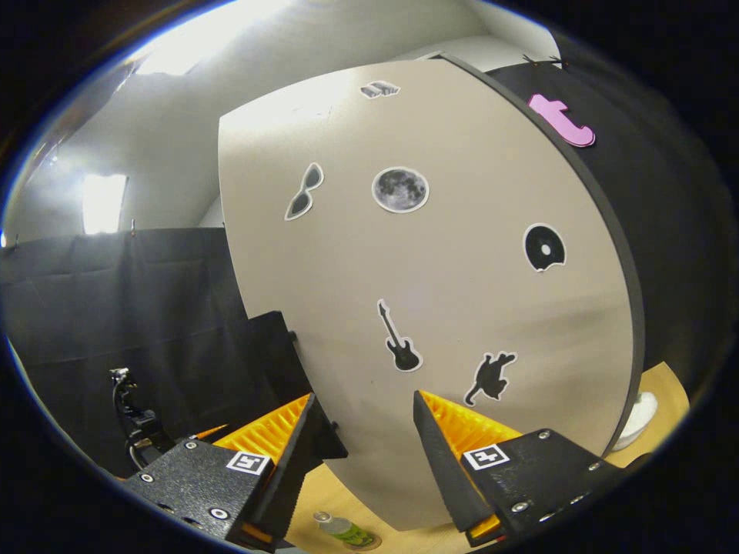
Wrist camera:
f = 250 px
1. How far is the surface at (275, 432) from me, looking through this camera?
The depth is 9.0 centimeters.
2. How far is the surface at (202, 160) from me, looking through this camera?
The depth is 131.6 centimeters.
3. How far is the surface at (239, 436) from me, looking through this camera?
The depth is 8.0 centimeters.
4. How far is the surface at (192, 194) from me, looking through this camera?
The depth is 155.5 centimeters.
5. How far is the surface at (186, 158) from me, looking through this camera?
The depth is 117.7 centimeters.
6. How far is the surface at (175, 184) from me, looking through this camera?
The depth is 130.2 centimeters.
